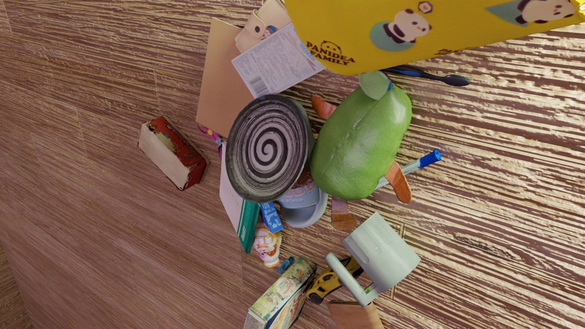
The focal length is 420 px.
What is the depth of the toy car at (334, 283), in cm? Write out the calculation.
Edges: (307, 297), (357, 262)
Actual size ≈ 11.3 cm
Size in pixels = √((357 − 307)² + (297 − 262)²) = 61 px
Depth = focal length × actual size / size in pixels = 420 × 11.3 / 61 = 77.8 cm
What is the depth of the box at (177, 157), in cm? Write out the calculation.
Edges: (143, 123), (199, 182)
Actual size ≈ 18.3 cm
Size in pixels = √((199 − 143)² + (182 − 123)²) = 81 px
Depth = focal length × actual size / size in pixels = 420 × 18.3 / 81 = 94.9 cm
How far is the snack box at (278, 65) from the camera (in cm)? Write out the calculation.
Edges: (244, 83), (305, 46)
Actual size ≈ 11.2 cm
Size in pixels = √((305 − 244)² + (83 − 46)²) = 71 px
Depth = focal length × actual size / size in pixels = 420 × 11.2 / 71 = 66.3 cm
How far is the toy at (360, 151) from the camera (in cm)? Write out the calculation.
Edges: (380, 71), (339, 230)
Actual size ≈ 24.6 cm
Size in pixels = √((380 − 339)² + (230 − 71)²) = 164 px
Depth = focal length × actual size / size in pixels = 420 × 24.6 / 164 = 63.0 cm
